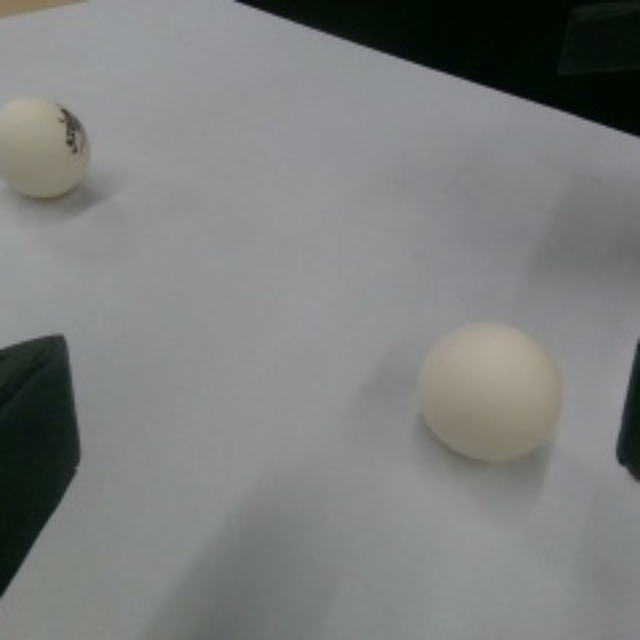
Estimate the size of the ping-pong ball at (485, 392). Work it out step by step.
True span ≈ 3.8 cm
Edge pixels: (420, 392), (561, 392)
Apparent span = 561 - 420 = 141 px
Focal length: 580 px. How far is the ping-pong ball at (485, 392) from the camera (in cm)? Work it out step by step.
Distance from the camera = focal length × true span / apparent span = 580 × 3.8 / 141 = 15.6 cm
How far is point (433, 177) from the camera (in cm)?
30.4
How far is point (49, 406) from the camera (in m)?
0.079
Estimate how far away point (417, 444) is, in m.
0.178
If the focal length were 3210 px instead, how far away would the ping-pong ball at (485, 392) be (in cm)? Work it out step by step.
Distance from the camera = focal length × true span / apparent span = 3210 × 3.8 / 141 = 86.5 cm
